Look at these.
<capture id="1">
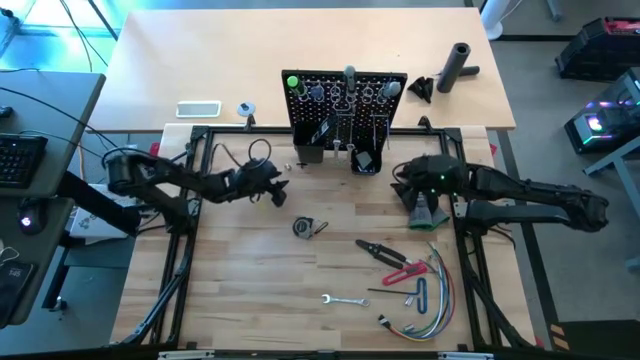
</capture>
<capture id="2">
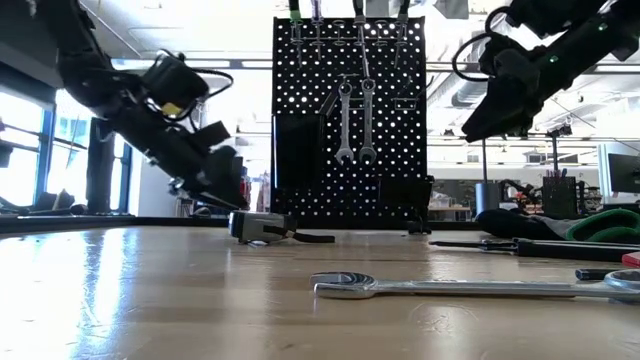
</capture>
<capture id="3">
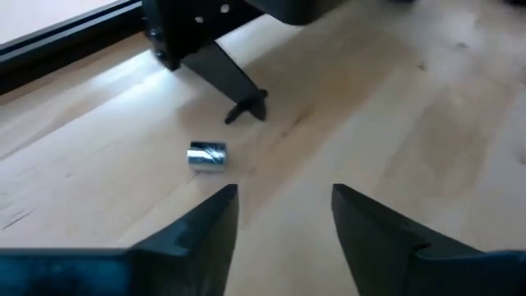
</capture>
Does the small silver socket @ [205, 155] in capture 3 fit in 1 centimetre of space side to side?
No.

